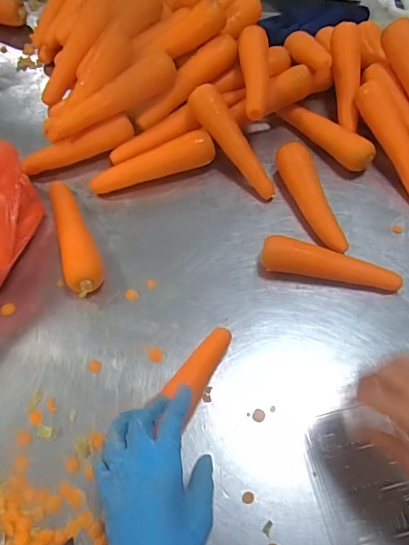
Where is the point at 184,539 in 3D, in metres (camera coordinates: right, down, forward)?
(-0.015, 0.199, 0.317)

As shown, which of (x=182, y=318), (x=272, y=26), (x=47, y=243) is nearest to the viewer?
(x=182, y=318)

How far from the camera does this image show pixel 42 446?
465 millimetres

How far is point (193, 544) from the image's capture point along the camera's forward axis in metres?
0.320

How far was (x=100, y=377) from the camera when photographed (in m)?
0.505

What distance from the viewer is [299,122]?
0.661 meters

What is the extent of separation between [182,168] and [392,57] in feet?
1.182

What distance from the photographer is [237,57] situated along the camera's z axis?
668 millimetres

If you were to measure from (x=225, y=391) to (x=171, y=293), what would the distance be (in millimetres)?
147

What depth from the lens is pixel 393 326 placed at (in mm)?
542

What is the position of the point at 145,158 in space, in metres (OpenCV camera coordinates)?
(-0.086, -0.166, 0.619)

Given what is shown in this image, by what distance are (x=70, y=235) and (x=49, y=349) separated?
0.497 ft

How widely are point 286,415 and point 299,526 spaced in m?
0.108

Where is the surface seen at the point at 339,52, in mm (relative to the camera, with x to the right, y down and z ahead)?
(211, -345, 666)

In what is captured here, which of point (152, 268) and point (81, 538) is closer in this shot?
point (81, 538)

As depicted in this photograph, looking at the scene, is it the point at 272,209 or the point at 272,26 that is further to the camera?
the point at 272,26

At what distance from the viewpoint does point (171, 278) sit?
0.572 meters

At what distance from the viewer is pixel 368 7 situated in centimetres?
78.4

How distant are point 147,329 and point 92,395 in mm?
100

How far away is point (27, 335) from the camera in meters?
0.529

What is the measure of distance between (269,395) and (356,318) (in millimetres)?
156

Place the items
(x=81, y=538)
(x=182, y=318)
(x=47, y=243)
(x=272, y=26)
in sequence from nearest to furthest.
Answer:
(x=81, y=538), (x=182, y=318), (x=47, y=243), (x=272, y=26)

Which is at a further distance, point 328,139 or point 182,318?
point 328,139
